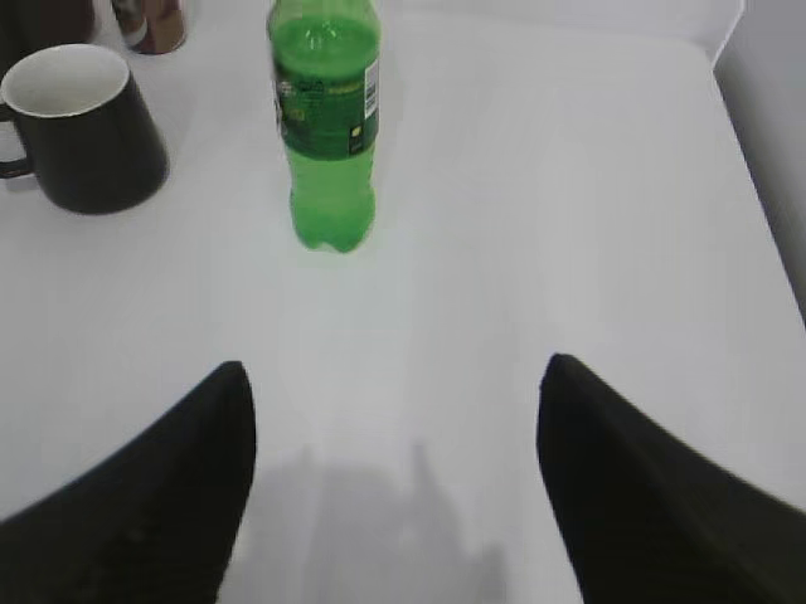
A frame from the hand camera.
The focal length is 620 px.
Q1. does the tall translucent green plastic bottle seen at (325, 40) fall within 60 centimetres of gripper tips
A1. Yes.

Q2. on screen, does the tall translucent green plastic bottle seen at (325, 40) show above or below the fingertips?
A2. Above.

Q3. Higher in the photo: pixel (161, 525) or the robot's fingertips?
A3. The robot's fingertips.

